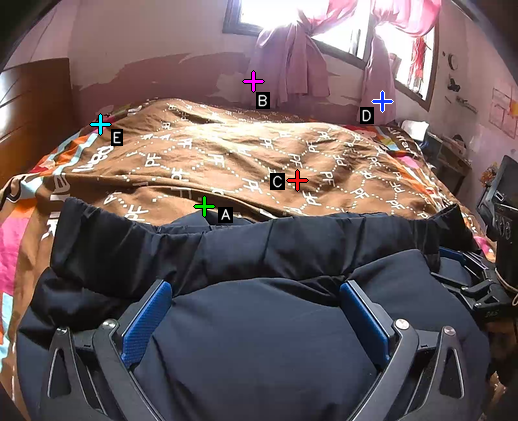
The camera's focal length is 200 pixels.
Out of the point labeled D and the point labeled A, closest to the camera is the point labeled A.
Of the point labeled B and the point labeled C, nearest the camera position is the point labeled C.
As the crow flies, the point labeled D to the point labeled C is 122.8 centimeters.
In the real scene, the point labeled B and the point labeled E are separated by 74.5 centimeters, point to point.
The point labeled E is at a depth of 50.5 centimeters.
